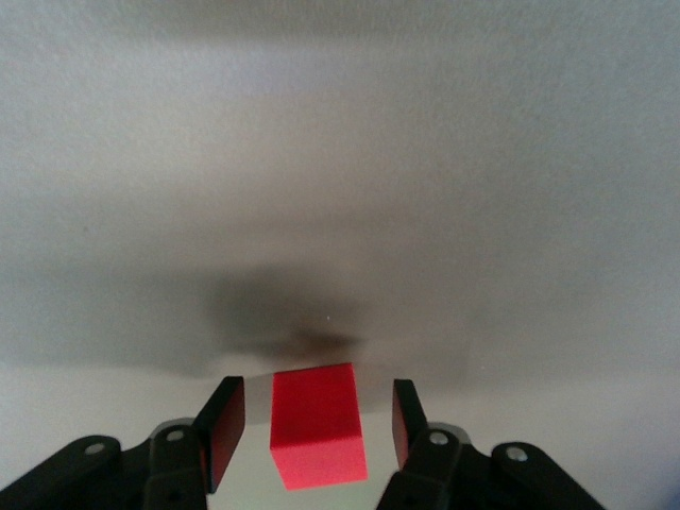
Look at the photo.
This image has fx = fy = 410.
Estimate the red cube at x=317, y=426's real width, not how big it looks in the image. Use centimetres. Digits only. 3.5
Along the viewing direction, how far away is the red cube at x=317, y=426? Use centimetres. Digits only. 15.6
